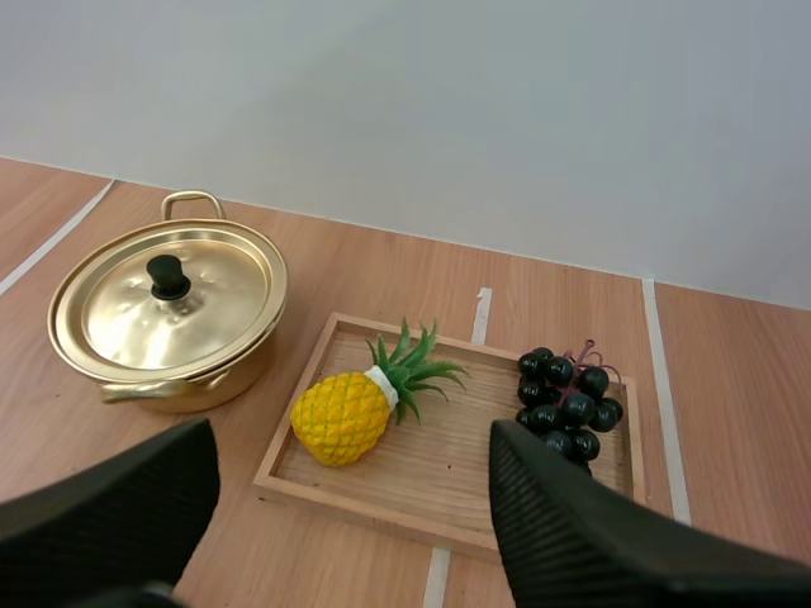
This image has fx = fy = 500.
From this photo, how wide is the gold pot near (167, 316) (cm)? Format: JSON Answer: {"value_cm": 16.7}
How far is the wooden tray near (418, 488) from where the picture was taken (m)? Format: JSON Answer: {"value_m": 0.347}
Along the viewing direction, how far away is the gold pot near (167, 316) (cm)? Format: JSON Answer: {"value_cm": 35.3}
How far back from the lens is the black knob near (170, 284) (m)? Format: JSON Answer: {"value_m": 0.355}
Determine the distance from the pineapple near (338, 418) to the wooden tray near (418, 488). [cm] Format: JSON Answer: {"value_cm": 8.2}
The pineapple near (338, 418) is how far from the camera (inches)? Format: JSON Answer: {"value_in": 12.5}
